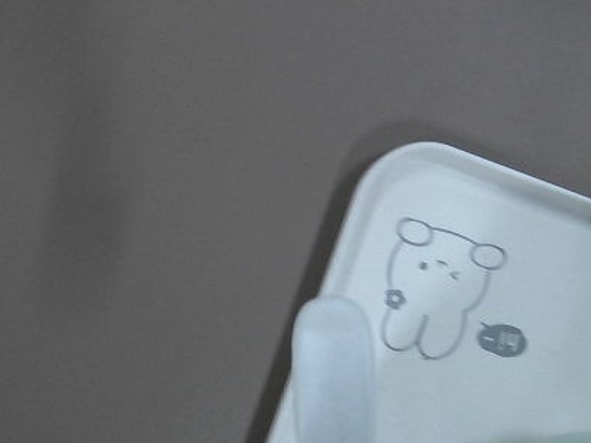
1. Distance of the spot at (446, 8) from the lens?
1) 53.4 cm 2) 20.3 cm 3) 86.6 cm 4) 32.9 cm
4
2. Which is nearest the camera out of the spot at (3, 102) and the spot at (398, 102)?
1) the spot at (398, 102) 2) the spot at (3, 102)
2
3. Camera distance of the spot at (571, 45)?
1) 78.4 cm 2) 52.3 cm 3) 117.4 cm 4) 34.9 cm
4
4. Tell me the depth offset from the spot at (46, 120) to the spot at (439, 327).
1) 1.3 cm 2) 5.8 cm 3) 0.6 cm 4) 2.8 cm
2
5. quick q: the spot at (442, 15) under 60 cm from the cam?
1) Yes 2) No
1
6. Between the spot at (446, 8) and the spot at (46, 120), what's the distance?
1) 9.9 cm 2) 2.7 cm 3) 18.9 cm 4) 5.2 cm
3
